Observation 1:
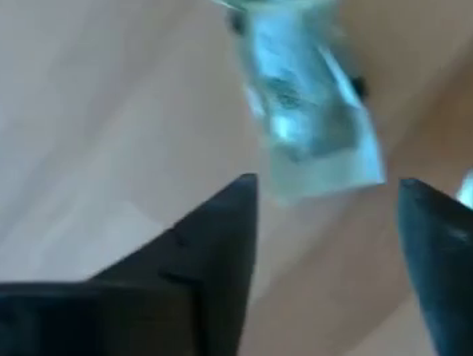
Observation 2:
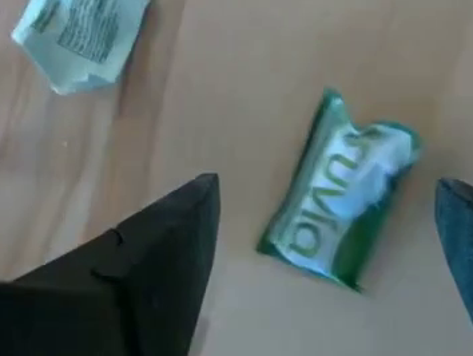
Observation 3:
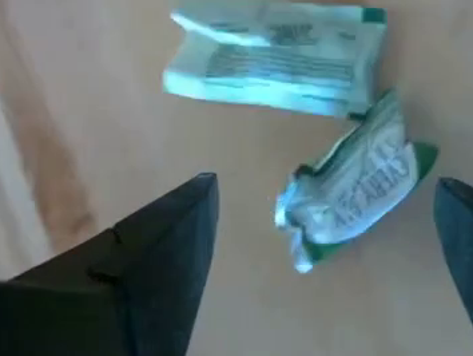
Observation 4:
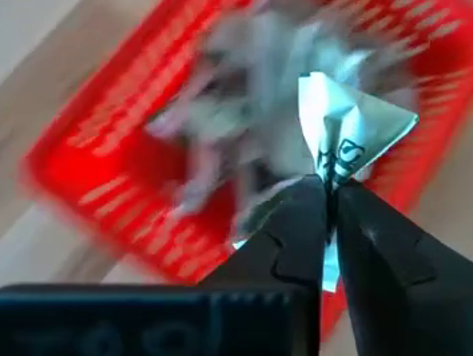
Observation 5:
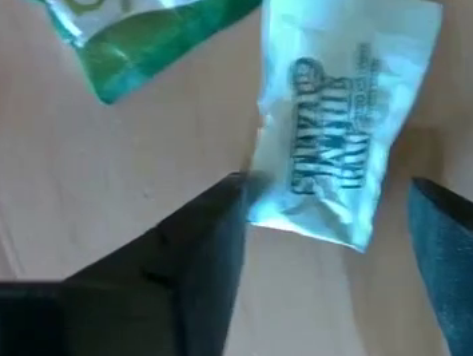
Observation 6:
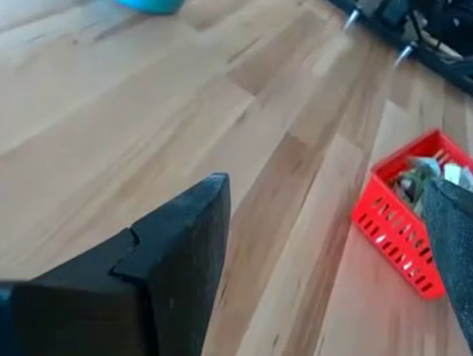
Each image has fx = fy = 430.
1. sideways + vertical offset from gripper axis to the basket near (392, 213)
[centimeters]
Shift 6.5 centimetres to the right and 12.5 centimetres down.
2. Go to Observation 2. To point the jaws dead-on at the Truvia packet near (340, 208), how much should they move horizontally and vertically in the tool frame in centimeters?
It needs 0.2 centimetres to the right and 0.7 centimetres down.
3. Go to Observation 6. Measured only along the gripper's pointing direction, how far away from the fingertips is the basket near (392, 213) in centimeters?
It's 19.7 centimetres.
